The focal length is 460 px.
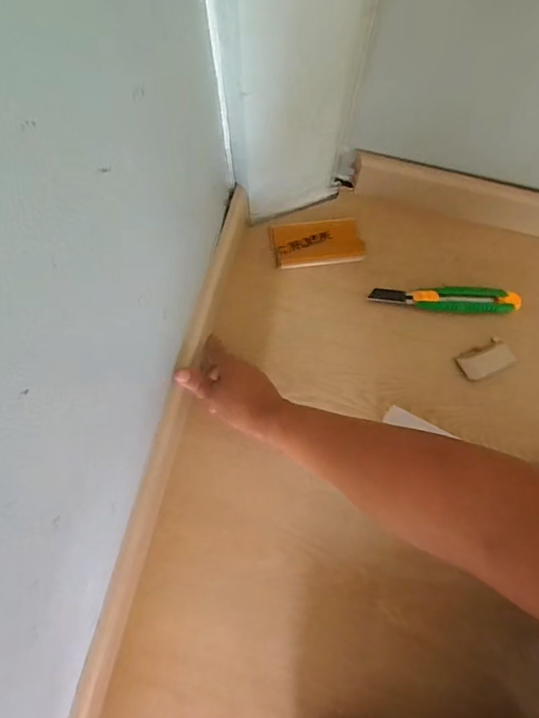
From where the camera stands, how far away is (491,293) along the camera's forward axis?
0.628m

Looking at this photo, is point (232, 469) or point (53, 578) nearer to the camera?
point (53, 578)

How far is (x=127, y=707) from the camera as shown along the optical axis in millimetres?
521

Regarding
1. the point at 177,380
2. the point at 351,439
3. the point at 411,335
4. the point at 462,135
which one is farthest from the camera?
the point at 462,135

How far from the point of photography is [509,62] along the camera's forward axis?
2.055ft

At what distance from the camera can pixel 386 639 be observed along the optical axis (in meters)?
0.540

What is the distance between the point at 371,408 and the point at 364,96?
49.5cm

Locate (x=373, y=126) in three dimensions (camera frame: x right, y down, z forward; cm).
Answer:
(16.8, -37.6, 74.0)

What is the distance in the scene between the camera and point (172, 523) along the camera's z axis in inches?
21.97

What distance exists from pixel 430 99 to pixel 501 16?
0.124 m

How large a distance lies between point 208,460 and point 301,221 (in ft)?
1.176

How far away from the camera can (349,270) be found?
25.00 inches

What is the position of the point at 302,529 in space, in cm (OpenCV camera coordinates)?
(4.1, 21.3, 57.3)

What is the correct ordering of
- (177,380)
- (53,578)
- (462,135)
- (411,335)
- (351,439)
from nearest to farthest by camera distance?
(53,578), (351,439), (177,380), (411,335), (462,135)

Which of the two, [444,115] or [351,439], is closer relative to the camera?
[351,439]

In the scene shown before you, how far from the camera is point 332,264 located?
25.03 inches

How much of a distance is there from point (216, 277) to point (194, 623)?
0.420 m

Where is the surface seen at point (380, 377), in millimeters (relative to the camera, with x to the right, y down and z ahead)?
(149, 24, 614)

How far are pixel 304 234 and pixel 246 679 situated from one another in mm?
571

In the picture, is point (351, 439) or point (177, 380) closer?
point (351, 439)

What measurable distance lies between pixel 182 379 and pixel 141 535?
186 millimetres

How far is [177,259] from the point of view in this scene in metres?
0.493

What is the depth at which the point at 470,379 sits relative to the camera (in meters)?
0.606
